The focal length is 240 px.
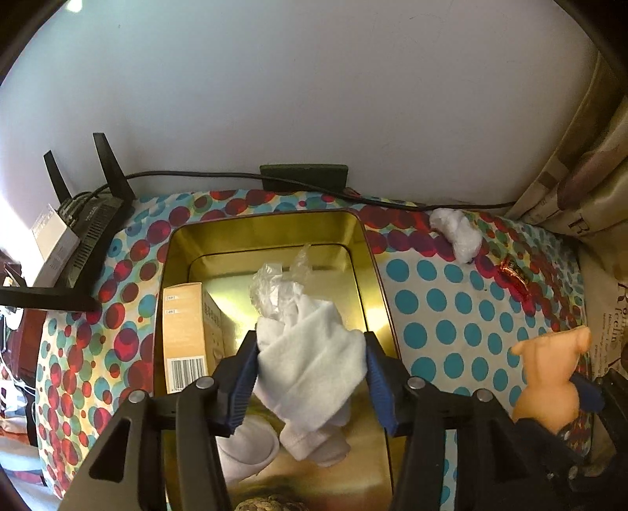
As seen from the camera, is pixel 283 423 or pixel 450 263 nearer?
pixel 283 423

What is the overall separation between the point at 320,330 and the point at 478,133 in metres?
0.29

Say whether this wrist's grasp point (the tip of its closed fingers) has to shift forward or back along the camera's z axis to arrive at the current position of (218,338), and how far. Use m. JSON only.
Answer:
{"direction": "forward", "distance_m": 0.032}

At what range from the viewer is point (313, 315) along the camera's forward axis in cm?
11.3

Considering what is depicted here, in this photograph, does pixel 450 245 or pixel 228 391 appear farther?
pixel 450 245

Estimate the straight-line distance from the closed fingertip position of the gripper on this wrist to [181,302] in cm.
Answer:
8.5

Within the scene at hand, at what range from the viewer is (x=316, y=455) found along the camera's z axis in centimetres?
11.5

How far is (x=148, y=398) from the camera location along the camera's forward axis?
6.2 cm

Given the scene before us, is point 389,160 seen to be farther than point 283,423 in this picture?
Yes

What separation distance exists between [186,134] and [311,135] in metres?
0.14

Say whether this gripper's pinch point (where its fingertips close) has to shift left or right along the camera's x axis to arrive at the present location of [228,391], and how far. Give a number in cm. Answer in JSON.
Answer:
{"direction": "left", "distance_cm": 2.8}

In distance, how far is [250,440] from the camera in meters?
0.11

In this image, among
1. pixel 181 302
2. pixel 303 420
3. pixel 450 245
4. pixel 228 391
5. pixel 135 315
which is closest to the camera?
pixel 228 391

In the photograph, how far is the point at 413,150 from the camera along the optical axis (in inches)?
9.41

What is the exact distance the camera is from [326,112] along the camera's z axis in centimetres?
20.3

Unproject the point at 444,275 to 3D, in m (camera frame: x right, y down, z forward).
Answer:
(0.144, 0.008, 0.231)

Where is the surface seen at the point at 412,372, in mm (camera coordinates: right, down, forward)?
(89, 91, 182)

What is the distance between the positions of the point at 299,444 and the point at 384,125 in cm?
28.6

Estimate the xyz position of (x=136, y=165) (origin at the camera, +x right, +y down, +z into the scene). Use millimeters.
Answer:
(-219, -130, 223)

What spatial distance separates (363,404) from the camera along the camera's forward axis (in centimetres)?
16.2

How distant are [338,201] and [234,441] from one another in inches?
9.92

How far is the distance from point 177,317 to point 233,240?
0.09 m

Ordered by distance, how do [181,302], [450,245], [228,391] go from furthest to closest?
1. [450,245]
2. [181,302]
3. [228,391]

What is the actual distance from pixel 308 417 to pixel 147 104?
29.8 cm

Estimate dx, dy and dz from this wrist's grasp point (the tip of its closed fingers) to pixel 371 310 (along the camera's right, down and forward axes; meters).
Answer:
(0.048, -0.002, 0.052)

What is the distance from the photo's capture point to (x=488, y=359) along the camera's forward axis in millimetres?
184

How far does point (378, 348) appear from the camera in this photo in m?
0.10
